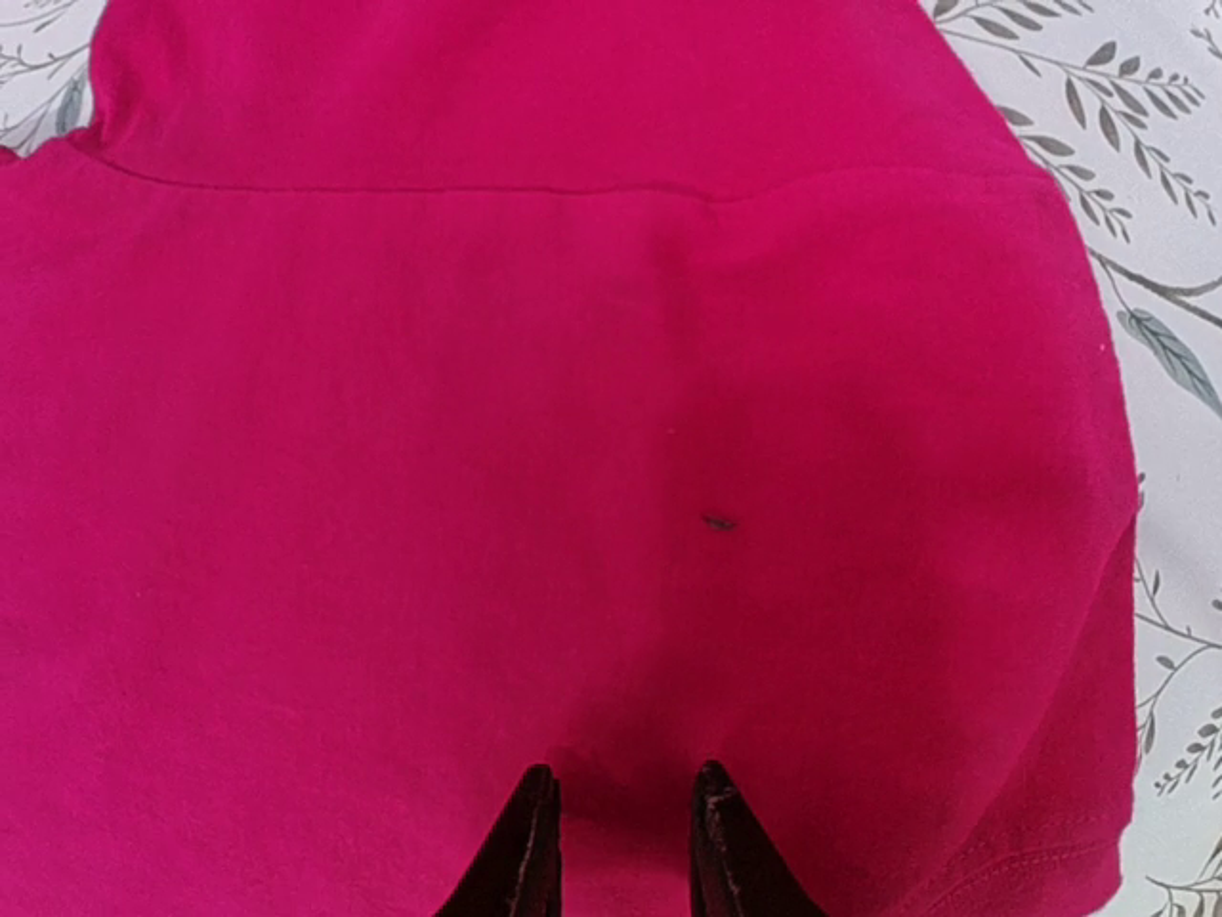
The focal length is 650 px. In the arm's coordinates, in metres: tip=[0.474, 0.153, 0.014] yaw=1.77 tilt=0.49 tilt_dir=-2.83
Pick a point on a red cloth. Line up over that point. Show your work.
Red cloth: at (600, 390)
Where the gripper would land: (623, 785)
Error right in the image ≈ -0.003 m
Error up in the image ≈ 0.062 m
Image right, in the arm's axes = (cos(yaw), sin(yaw)) = (cos(1.77), sin(1.77)) = (-0.198, 0.980)
Image up, in the arm's axes = (-sin(yaw), cos(yaw)) = (-0.980, -0.198)
Move = error right * image right + error up * image up = -0.003 * (-0.198, 0.980) + 0.062 * (-0.980, -0.198) = (-0.060, -0.015) m
New position = tip + move = (0.474, 0.153) + (-0.060, -0.015) = (0.414, 0.138) m
Distance to move = sqrt((-0.060)^2 + (-0.015)^2) = 0.062 m
Lined up before moving (within 0.02 m)? 0.062 >= 0.02, so no
